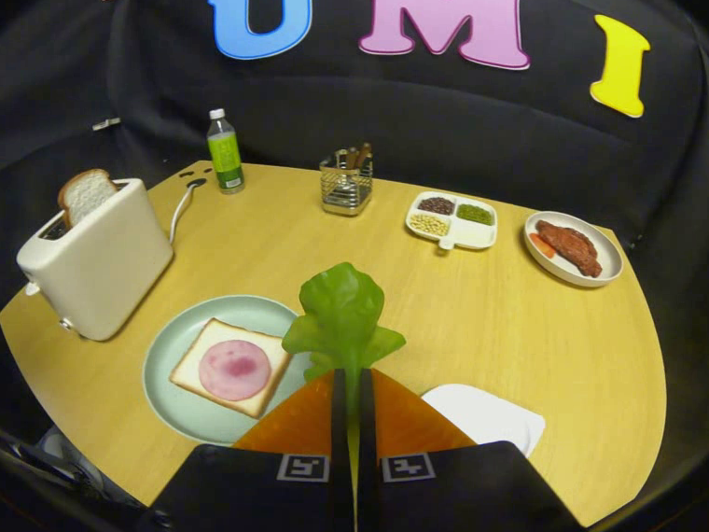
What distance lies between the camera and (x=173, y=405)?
249mm

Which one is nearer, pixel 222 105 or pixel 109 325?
pixel 109 325

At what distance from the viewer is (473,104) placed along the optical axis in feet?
1.694

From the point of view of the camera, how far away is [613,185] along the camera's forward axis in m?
0.517

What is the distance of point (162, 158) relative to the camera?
34.47 inches

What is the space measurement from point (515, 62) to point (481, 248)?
1.481 ft

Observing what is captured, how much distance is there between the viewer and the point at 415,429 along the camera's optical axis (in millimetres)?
91

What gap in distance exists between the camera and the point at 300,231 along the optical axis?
51.7 cm

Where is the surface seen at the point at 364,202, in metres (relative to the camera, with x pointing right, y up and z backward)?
(0.018, 0.136, -0.560)

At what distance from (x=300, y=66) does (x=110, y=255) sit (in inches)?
23.47

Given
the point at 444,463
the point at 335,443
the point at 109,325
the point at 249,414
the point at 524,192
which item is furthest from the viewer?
the point at 524,192

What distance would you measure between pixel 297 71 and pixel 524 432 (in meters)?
0.834

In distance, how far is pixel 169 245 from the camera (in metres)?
0.436

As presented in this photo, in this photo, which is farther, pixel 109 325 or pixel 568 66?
pixel 568 66

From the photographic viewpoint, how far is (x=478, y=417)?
0.245 meters

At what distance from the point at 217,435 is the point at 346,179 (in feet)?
1.546

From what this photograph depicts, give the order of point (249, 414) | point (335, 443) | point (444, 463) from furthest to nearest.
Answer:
point (249, 414)
point (335, 443)
point (444, 463)

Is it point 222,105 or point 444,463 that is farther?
point 222,105

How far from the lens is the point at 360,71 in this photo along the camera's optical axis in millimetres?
532

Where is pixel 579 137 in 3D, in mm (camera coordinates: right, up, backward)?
(495, 316, -477)

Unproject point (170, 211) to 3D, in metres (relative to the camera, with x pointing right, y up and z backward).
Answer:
(-0.410, 0.134, -0.583)

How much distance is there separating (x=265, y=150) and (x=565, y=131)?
74.9 centimetres

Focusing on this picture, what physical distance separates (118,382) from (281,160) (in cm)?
70.2
